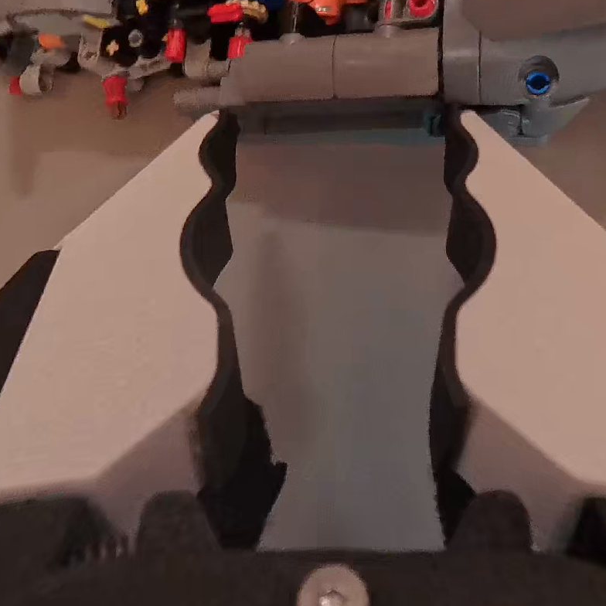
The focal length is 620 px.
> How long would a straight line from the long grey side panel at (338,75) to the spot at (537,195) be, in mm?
56 mm
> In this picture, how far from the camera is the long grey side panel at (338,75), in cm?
13.2 cm
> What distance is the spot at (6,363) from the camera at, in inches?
3.1 in
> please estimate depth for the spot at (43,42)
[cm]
18.2 cm
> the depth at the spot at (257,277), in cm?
19.0 cm
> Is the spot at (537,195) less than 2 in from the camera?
no
